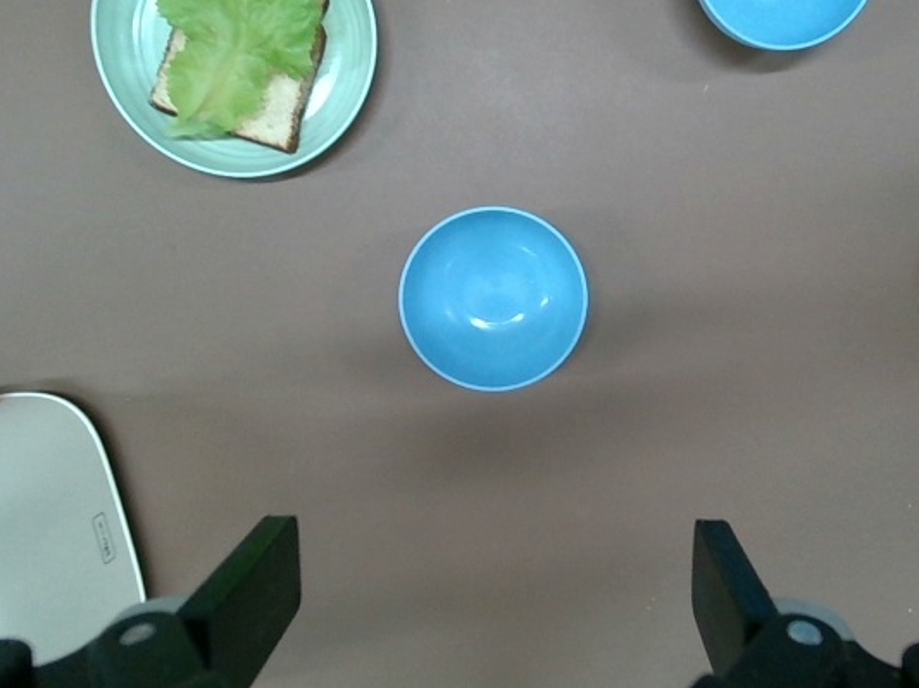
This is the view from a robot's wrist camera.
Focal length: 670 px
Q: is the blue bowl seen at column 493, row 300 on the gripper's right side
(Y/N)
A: N.
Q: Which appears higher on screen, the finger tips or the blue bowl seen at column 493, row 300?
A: The blue bowl seen at column 493, row 300 is higher in the picture.
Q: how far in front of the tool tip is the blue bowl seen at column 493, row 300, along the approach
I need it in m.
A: The gripper's remaining advance to be level with the blue bowl seen at column 493, row 300 is 0.352 metres.
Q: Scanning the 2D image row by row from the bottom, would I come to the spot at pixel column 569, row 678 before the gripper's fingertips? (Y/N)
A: Y.
